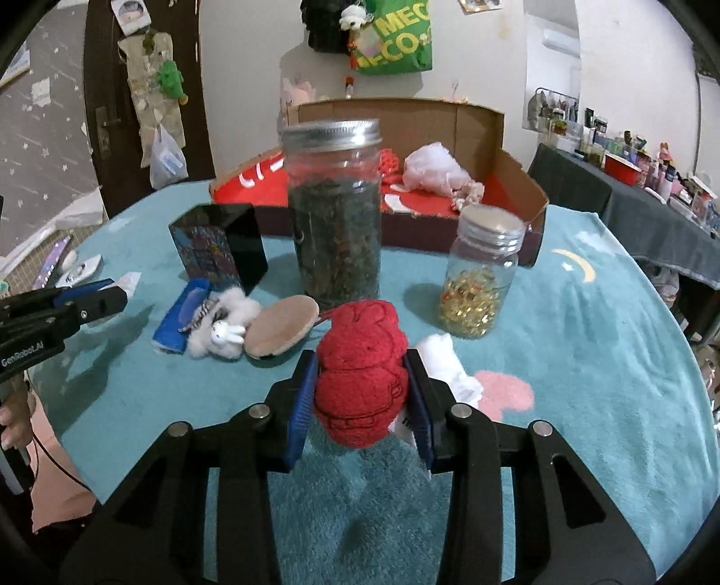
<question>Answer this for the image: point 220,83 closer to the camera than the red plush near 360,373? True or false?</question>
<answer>False</answer>
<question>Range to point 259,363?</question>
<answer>The camera is 16.2 cm from point 259,363.</answer>
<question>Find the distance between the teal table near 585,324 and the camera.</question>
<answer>Depth: 17.1 cm.</answer>
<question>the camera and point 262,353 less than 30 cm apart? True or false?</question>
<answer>True</answer>
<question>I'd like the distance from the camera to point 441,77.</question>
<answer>The camera is 93.2 cm from point 441,77.</answer>
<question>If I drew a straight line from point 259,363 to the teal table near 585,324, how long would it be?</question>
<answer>Best guess: 25.0 cm.</answer>
